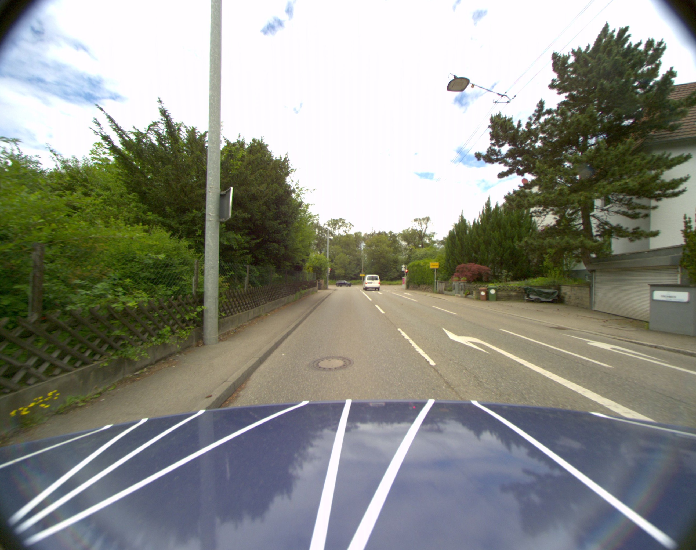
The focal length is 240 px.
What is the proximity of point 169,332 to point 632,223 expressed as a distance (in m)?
19.4

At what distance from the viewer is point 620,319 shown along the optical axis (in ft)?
32.8

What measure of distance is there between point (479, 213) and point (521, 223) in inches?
143

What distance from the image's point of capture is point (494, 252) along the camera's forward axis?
21.7 metres

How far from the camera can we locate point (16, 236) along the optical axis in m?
2.65

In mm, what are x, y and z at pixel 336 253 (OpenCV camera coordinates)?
(-3997, -7508, 76548)

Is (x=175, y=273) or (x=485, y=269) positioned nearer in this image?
(x=175, y=273)

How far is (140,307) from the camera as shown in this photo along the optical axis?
3933 mm

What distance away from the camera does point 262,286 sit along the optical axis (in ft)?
33.7

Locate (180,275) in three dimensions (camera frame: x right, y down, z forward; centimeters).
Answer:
(-351, -5, 507)

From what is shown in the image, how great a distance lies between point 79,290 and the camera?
3265 mm

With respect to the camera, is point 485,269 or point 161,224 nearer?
point 161,224

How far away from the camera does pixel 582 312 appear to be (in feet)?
39.1

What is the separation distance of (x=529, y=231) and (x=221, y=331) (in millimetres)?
24666

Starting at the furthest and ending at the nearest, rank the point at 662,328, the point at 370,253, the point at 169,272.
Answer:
the point at 370,253 > the point at 662,328 > the point at 169,272

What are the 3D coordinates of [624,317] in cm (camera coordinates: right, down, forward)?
(1103, 160, 981)

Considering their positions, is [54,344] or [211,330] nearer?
[54,344]

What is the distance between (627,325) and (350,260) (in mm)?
65392

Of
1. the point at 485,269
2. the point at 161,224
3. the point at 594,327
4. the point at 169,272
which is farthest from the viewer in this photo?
the point at 485,269

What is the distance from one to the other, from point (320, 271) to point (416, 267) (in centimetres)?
1260

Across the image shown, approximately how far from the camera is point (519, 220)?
2168 centimetres

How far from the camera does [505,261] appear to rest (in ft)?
72.0

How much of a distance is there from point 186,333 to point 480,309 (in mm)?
14005
